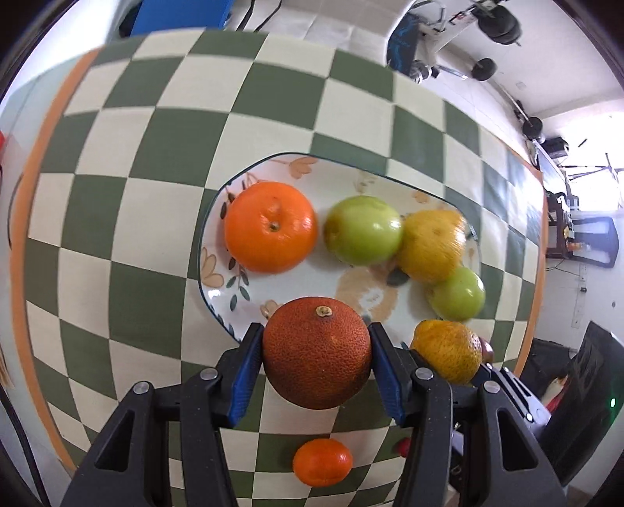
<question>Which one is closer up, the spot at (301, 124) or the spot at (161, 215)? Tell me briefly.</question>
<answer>I'd say the spot at (161, 215).</answer>
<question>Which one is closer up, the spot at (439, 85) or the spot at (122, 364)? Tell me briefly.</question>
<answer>I'd say the spot at (122, 364).</answer>
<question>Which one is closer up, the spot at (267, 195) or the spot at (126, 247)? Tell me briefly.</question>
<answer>I'd say the spot at (267, 195).</answer>
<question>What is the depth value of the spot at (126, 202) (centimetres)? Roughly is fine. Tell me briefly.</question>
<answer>The depth is 16 centimeters.</answer>
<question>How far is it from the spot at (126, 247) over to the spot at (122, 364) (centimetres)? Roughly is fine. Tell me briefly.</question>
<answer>My estimate is 11 centimeters.</answer>
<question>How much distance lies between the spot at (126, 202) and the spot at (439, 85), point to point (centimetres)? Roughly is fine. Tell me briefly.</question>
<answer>The distance is about 178 centimeters.</answer>
